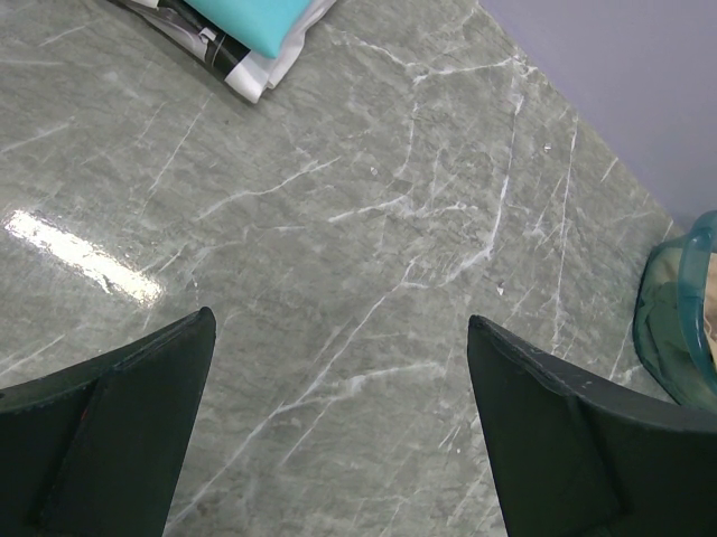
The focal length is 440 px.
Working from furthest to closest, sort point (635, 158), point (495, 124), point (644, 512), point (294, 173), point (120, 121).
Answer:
1. point (635, 158)
2. point (495, 124)
3. point (294, 173)
4. point (120, 121)
5. point (644, 512)

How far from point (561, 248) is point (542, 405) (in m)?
0.46

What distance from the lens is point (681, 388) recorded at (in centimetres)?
52.9

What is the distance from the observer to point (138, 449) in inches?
3.91

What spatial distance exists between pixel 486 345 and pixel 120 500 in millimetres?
98

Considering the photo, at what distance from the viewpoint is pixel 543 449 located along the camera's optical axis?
0.287ft

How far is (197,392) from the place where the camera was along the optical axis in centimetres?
13.6

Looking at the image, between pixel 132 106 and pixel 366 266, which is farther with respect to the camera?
pixel 366 266

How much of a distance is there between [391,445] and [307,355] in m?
0.10

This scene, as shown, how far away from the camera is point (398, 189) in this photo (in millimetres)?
391

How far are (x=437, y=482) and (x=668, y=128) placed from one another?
19.75 inches

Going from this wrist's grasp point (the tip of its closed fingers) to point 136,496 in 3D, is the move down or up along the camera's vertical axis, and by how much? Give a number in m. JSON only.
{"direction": "down", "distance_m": 0.034}

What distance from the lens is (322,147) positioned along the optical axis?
0.36 metres

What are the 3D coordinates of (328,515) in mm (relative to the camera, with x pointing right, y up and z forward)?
(-20, -177, 316)

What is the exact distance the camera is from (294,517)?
303 mm

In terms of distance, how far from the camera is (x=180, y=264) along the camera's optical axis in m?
0.29

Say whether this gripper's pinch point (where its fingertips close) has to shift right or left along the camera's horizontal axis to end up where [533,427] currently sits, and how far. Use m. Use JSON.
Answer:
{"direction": "right", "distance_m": 0.043}

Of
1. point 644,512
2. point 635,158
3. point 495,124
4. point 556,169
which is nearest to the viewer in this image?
point 644,512

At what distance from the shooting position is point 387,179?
0.39m

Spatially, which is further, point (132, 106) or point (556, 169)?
point (556, 169)

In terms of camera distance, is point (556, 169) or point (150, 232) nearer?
point (150, 232)

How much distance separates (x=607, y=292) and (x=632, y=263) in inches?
3.03

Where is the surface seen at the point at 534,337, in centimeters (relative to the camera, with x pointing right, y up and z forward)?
(18.5, -6.9, 45.4)

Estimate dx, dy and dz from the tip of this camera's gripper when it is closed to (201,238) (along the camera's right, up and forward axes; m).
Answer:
(-0.101, 0.040, 0.150)

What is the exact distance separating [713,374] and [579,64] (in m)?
0.37

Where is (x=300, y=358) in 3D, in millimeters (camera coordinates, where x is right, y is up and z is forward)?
(-41, -64, 323)

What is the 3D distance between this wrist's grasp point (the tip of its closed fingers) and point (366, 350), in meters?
0.21
